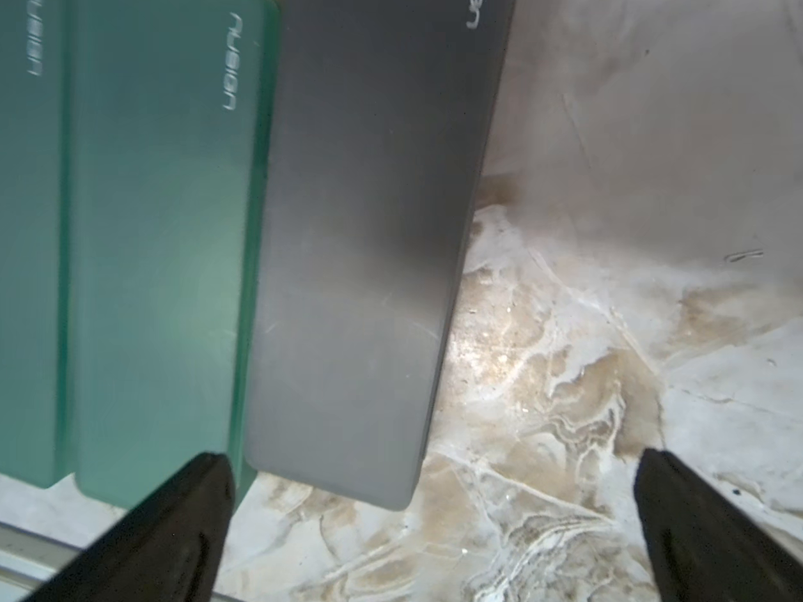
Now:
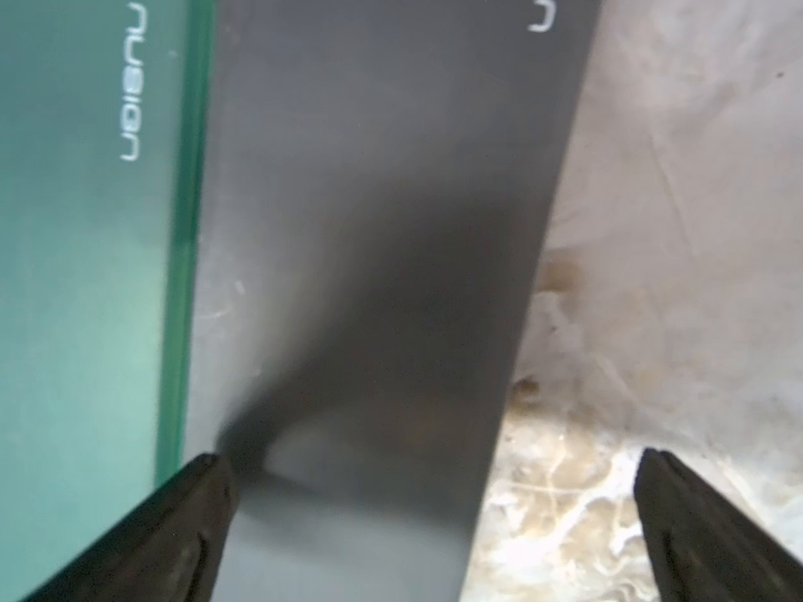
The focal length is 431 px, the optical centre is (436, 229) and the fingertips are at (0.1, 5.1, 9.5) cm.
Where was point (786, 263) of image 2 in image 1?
[658, 182]
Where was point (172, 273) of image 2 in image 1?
[252, 186]
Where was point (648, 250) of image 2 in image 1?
[563, 174]
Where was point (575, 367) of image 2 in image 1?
[516, 258]
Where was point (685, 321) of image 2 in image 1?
[590, 225]
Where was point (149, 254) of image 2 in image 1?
[238, 172]
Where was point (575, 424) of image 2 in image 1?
[517, 300]
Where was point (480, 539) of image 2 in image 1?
[452, 387]
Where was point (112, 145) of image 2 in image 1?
[218, 102]
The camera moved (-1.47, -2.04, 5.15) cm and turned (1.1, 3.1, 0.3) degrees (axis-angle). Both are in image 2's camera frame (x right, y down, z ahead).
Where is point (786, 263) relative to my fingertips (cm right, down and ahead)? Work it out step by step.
In image 1: (658, 182)
Lens distortion: small
With the camera's turn undone = (658, 182) rotated by (-1.1, -3.1, -0.3) degrees = (629, 190)
Parallax in x = 629 - 786 = -157 px
Pixels from centre = 629 - 436 = 193 px
Depth = (focal length * move right - pixels from centre * move ahead) / parallax = (431 * (-1.47) - 193 * 5.15) / (-157) = (-633.57 - 993.95) / (-157) = -1627.52 / (-157) = 10.4 cm
Right of the camera = (x - centre x) * depth / focal length = (786 - 436) * 10.4 / 431 = 8.4 cm
Down from the camera = (y - centre y) * depth / focal length = (263 - 229) * 10.4 / 431 = 0.8 cm
From the fingertips = (right, down, depth) - fingertips = (8.4, 0.8, 10.4) - (0.1, 5.1, 9.5) = (8.3, -4.3, 0.9) cm
Between the fingers? no
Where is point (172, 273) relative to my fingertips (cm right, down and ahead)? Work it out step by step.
In image 1: (252, 186)
Lens distortion: small, but non-square pixels can throw off triangulation
Depth by eye: about 8.8 cm
Right of the camera = (x - centre x) * depth / focal length = (172 - 436) * 8.8 / 431 = -5.4 cm
Down from the camera = (y - centre y) * depth / focal length = (273 - 229) * 8.8 / 431 = 0.9 cm
From the fingertips = (right, down, depth) - fingertips = (-5.4, 0.9, 8.8) - (0.1, 5.1, 9.5) = (-5.5, -4.2, -0.7) cm
Between the fingers? no
